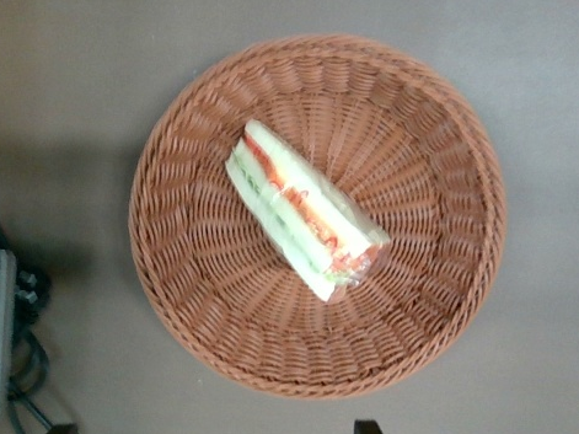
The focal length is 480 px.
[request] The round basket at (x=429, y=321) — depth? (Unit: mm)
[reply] About 408 mm from the camera.
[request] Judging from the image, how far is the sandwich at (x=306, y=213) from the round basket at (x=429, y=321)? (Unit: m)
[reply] ~0.166 m
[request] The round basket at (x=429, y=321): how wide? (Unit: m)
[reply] Close to 0.288 m.
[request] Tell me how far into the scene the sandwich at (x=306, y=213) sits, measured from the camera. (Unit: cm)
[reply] 31.8 cm, roughly.
